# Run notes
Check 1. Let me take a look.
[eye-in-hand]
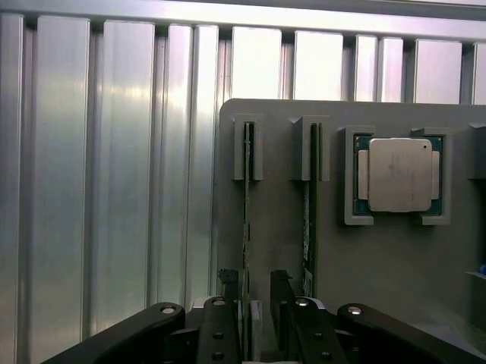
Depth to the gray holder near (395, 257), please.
18.7 centimetres.
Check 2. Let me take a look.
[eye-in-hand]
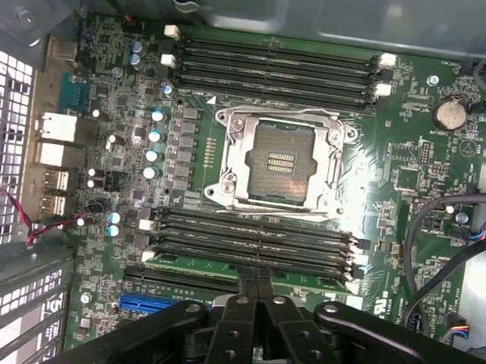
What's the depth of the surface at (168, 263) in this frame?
19.5 centimetres.
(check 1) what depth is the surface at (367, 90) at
19.2 centimetres.
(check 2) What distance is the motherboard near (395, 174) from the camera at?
21.5 centimetres.
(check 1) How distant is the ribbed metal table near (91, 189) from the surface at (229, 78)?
11.3 centimetres.
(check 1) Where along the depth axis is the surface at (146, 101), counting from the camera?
18.7 centimetres.
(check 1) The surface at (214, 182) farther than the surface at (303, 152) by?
2.8 centimetres.
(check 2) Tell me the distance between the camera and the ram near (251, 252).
21.8 centimetres.
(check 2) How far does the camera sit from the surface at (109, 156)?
22.3 centimetres.
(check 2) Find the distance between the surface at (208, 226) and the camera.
21.9 centimetres.
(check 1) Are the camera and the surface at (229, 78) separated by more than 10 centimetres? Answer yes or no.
Yes.
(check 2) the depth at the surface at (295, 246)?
21.7 centimetres.
